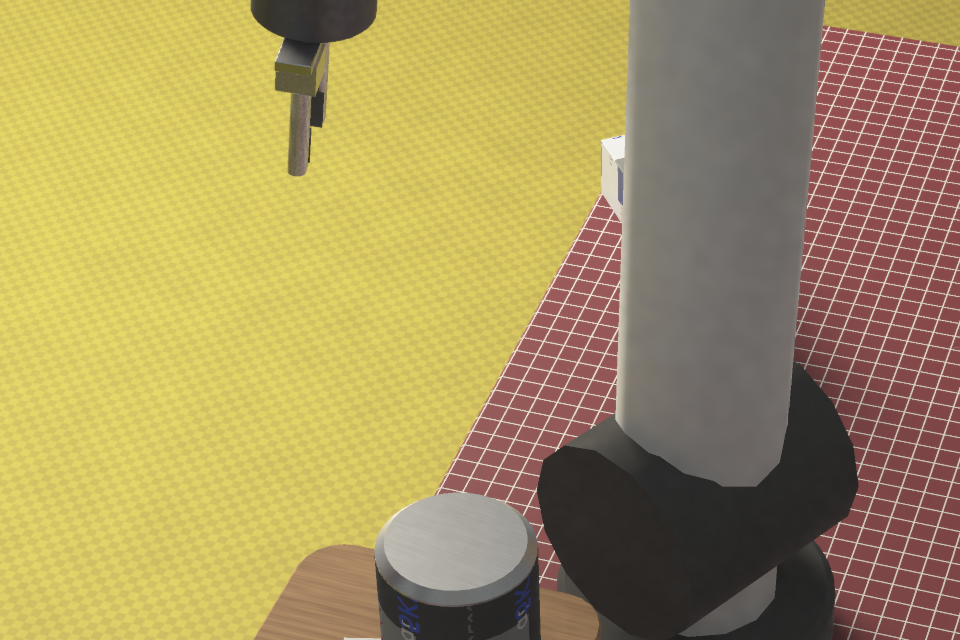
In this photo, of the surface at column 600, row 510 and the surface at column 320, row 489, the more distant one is the surface at column 320, row 489.
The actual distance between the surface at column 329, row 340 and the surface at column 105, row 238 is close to 1.1 ft.
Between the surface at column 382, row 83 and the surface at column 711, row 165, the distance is 7.8 ft.
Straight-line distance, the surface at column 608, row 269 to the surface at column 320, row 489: 4.3 ft.
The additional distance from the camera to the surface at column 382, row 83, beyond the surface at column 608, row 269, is 6.2 ft.
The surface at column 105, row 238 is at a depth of 10.6 ft.
